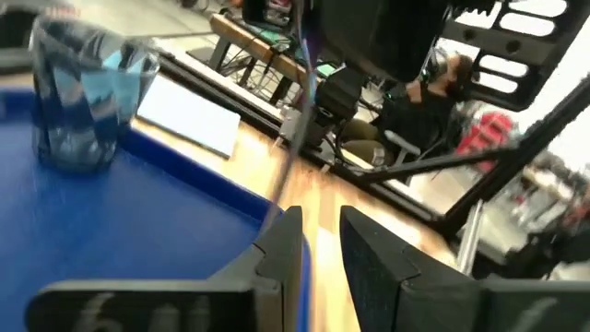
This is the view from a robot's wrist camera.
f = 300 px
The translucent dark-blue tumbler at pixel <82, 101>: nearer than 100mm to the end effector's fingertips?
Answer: Nope
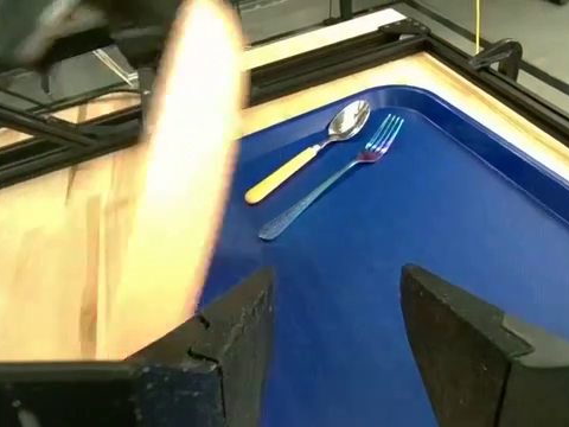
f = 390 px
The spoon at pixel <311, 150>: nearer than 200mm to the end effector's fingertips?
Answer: Nope
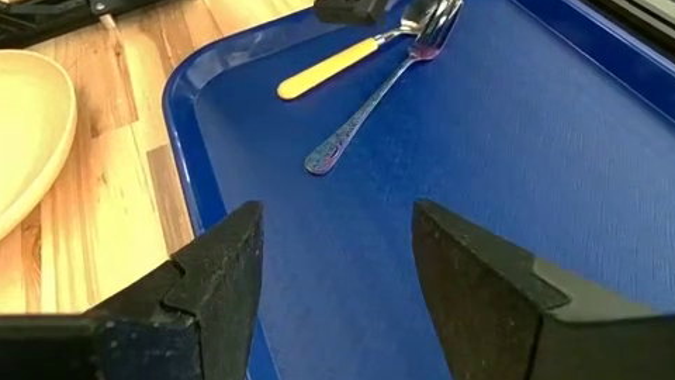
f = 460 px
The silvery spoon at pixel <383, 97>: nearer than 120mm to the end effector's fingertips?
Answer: Nope
